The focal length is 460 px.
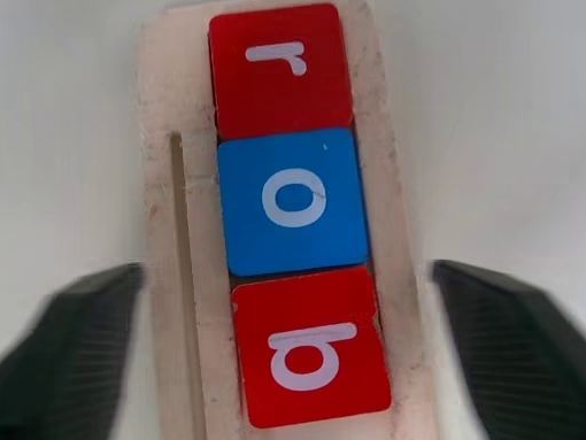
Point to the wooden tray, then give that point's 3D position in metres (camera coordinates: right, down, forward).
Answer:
(167,307), at (-0.029, 0.020, 0.103)

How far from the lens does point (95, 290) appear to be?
8.3 cm

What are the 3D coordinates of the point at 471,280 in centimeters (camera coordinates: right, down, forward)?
(3.4, 1.2, 8.9)

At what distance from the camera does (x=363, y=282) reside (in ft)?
0.33

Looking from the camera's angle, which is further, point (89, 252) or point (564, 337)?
point (89, 252)

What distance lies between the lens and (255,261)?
0.334 ft

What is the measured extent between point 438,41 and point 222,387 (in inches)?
4.02

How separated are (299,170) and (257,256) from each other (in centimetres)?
2.2

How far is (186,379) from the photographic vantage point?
0.328 feet

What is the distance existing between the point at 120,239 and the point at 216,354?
3.7 centimetres

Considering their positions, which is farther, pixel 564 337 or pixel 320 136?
pixel 320 136

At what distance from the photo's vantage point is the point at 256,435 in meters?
0.10

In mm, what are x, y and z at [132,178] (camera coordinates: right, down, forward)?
(-41, -11, 114)

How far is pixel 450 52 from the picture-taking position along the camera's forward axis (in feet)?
0.40

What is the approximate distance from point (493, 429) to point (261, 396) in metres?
0.04

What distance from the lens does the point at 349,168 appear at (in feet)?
0.35

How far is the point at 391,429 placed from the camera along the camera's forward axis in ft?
0.33
